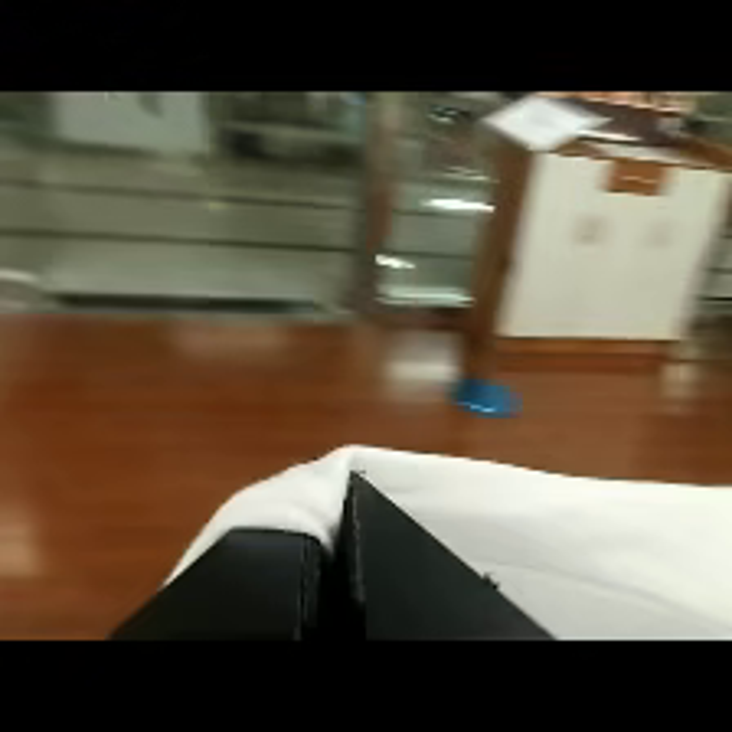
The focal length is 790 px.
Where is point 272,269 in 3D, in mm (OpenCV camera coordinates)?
(-78, -124, 893)

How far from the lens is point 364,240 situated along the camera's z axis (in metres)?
0.86

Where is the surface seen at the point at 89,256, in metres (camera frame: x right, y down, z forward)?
(-0.272, -0.133, 0.850)

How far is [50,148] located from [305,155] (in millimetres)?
260

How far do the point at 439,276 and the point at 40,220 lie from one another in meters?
0.43

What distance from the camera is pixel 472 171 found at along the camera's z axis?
0.85m

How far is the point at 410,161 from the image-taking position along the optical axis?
83.3cm

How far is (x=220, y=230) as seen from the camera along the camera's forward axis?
0.86 meters

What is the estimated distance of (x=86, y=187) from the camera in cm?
81.7

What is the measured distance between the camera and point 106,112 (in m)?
0.79

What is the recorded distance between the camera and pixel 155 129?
802 millimetres

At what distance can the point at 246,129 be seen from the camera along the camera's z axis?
2.676 ft

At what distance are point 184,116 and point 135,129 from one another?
0.169 ft

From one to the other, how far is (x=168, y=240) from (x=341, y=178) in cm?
20.1

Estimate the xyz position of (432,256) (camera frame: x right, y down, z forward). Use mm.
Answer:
(104, -139, 889)

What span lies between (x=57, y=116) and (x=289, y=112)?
0.23 meters

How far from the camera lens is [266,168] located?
83.9 cm

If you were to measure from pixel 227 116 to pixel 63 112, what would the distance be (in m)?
0.16
